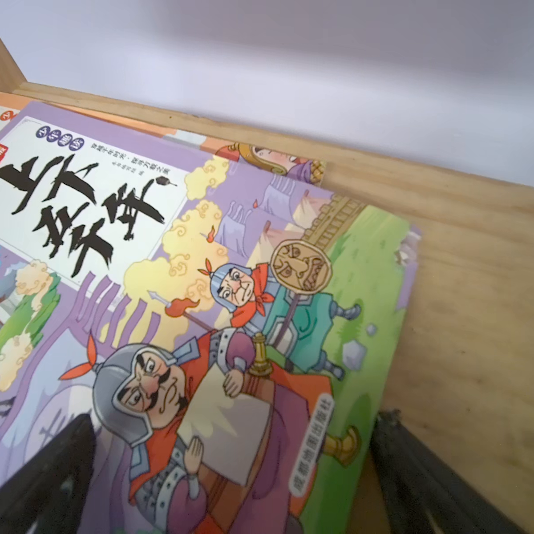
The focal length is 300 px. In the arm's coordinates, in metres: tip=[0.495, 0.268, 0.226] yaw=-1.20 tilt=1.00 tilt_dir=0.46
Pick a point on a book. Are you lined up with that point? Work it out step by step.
Book: pixel (120, 279)
Spot straight below the gripper: (231, 432)
Offset right in the picture ≈ -0.044 m
Offset up in the picture ≈ 0.048 m
Picture right, in the arm's axes = (cos(yaw), sin(yaw)) = (cos(-1.20), sin(-1.20)) = (0.362, -0.932)
Picture up, in the arm's axes = (-sin(yaw), cos(yaw)) = (0.932, 0.362)
Move = offset right · picture right + offset up · picture up = -0.044 · (0.362, -0.932) + 0.048 · (0.932, 0.362) = (0.029, 0.058) m
New position = tip + move = (0.495, 0.268) + (0.029, 0.058) = (0.524, 0.326) m
Length of the move = √(0.029² + 0.058²) = 0.065 m
Lined up (within 0.02 m)? 0.065 ≥ 0.02, so no
